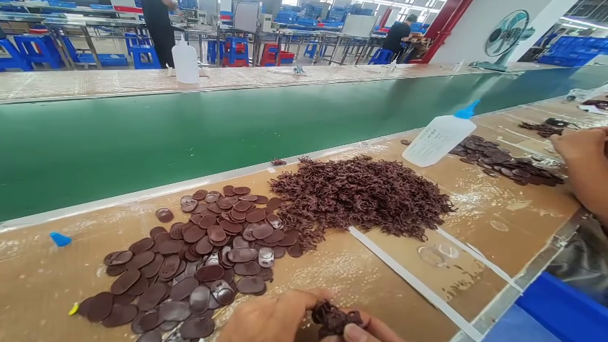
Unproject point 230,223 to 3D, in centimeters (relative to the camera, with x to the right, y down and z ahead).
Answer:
(-11.3, 10.6, 33.2)

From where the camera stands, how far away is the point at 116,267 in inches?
9.88

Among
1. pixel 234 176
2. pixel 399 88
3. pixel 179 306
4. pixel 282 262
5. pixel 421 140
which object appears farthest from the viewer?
pixel 399 88

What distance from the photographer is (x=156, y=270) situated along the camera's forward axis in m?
0.258

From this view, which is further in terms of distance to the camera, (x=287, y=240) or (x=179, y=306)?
(x=287, y=240)

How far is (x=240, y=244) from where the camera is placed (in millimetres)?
315

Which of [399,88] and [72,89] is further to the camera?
[399,88]

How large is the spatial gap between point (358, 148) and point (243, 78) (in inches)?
29.69

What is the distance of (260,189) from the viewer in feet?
1.378

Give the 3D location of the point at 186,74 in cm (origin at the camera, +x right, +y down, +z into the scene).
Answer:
(-47.8, -52.3, 81.1)

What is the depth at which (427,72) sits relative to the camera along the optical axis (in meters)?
1.926

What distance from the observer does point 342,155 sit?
59.0 centimetres

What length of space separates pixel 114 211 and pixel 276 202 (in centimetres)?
26.9

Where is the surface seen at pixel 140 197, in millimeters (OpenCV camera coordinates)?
(-288, 63, 349)

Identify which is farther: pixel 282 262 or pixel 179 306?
pixel 282 262

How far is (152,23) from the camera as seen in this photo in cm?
212.4

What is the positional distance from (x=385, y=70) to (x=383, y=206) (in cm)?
175.3

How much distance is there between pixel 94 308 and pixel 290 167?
409 millimetres

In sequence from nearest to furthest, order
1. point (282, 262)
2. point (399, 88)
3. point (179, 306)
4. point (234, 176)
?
point (179, 306) → point (282, 262) → point (234, 176) → point (399, 88)

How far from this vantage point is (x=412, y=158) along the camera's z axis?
0.629 m

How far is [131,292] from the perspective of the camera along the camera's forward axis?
0.774 feet

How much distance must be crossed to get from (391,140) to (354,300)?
0.552 meters

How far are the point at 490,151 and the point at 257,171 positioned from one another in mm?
693
